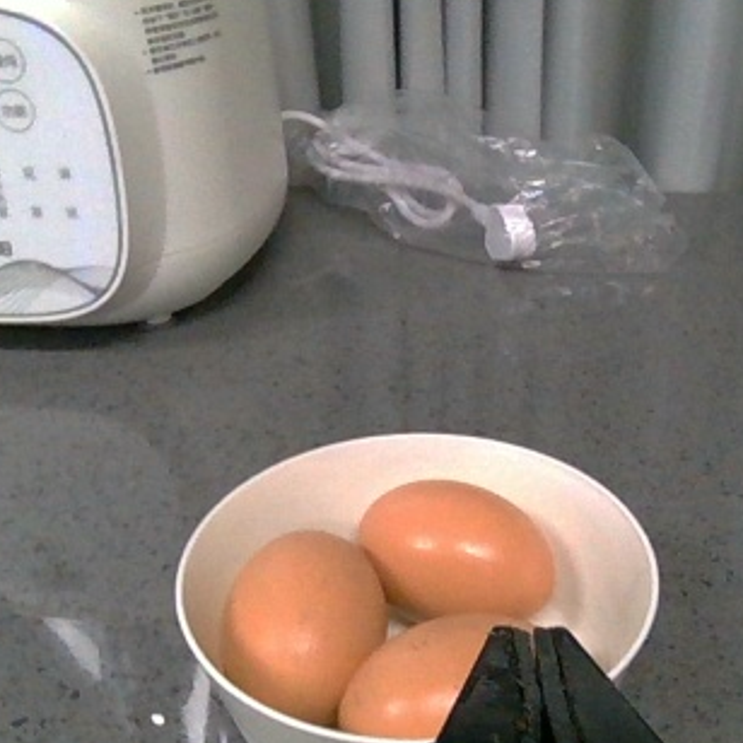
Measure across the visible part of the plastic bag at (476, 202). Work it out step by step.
True size ≈ 6.9 cm
Endpoints: (464, 256), (492, 136)
Size in the image = √((492 - 464)² + (256 - 136)²) = 123 px
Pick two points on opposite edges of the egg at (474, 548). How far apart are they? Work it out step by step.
True size ≈ 5.1 cm
Endpoints: (365, 548), (551, 548)
Size in the image = 551 - 365 = 186 px
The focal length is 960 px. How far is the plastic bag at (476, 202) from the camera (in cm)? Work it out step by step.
Distance from the camera = focal length × true size / size in the image = 960 × 6.9 / 123 = 53.9 cm
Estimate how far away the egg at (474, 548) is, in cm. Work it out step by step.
Distance from the camera = focal length × true size / size in the image = 960 × 5.1 / 186 = 26.3 cm
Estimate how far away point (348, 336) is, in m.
0.463
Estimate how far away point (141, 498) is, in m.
0.346
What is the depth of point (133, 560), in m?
0.315
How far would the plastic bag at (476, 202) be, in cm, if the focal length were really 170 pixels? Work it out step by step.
Distance from the camera = focal length × true size / size in the image = 170 × 6.9 / 123 = 9.5 cm
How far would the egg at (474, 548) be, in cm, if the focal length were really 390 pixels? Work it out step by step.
Distance from the camera = focal length × true size / size in the image = 390 × 5.1 / 186 = 10.7 cm
